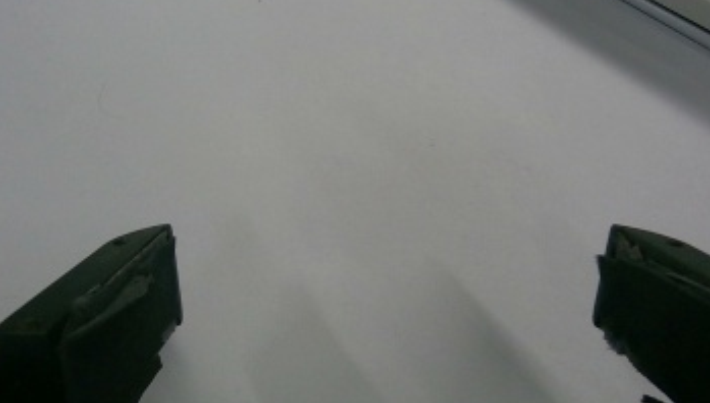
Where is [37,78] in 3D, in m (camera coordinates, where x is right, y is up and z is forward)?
(-0.124, 0.048, 0.170)

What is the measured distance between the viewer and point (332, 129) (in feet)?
0.538

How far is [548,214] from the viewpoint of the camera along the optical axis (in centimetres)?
14.8

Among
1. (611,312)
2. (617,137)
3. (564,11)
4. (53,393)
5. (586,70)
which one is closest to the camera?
(53,393)

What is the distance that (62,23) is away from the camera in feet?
0.621

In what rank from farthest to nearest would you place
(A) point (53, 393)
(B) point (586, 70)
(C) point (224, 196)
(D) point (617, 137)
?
(B) point (586, 70), (D) point (617, 137), (C) point (224, 196), (A) point (53, 393)

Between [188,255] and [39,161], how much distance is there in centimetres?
6.6

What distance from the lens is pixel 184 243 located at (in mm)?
135

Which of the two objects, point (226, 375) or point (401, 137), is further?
point (401, 137)

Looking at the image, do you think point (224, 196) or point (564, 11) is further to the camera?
point (564, 11)

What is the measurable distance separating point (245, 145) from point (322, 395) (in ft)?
0.291

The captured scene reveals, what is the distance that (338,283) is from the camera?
0.430ft

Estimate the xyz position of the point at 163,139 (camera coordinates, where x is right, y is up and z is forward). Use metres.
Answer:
(-0.068, 0.022, 0.157)

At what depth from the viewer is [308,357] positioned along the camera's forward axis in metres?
0.119

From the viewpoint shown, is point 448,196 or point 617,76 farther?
point 617,76

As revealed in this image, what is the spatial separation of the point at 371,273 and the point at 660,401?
0.084m

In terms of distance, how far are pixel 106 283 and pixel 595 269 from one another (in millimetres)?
133

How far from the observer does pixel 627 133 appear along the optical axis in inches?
6.66

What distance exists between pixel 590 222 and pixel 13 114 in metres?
0.207

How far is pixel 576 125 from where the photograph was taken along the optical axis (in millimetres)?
170

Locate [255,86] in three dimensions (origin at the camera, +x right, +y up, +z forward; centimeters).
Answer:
(-3.9, 4.5, 17.4)

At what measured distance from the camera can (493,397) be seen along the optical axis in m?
0.116

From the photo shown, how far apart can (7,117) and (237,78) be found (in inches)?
3.30
